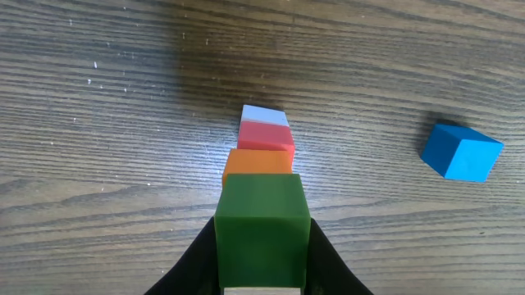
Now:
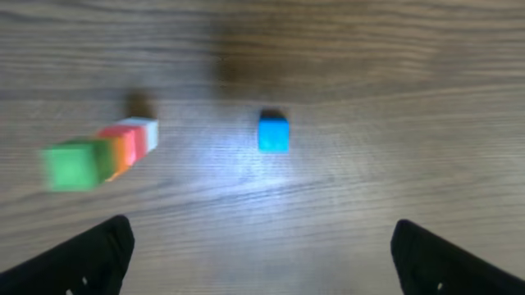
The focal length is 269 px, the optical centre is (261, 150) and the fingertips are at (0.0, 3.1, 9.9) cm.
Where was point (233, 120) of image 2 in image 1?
[388, 123]
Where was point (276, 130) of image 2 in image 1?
[483, 150]
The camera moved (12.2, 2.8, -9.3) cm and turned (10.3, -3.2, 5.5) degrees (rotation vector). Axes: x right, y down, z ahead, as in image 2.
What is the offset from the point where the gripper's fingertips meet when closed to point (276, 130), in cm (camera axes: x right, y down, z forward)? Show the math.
Match in image 1: (483, 150)
Lens distortion: small
Without the rotation = (483, 150) rotated by (-10.3, 3.2, -5.5) degrees = (513, 177)
Shift in x = 513 - 276 = 237 px
Pixels from centre = 513 - 261 = 252 px
Depth = (focal length × move right - pixels from centre × move ahead) / shift = (269 × 12.2 - 252 × (-9.3)) / 237 = (3281.8 - (-2343.6)) / 237 = 5625.4 / 237 = 23.7 cm
Right of the camera = (x - centre x) × depth / focal length = (276 - 261) × 23.7 / 269 = 1.3 cm
Down from the camera = (y - centre y) × depth / focal length = (130 - 150) × 23.7 / 269 = -1.8 cm
From the fingertips = (right, down, depth) - fingertips = (1.3, -1.8, 23.7) - (0.0, 3.1, 9.9) = (1.3, -4.9, 13.8) cm
If I closed now, would that point be between the fingertips? no
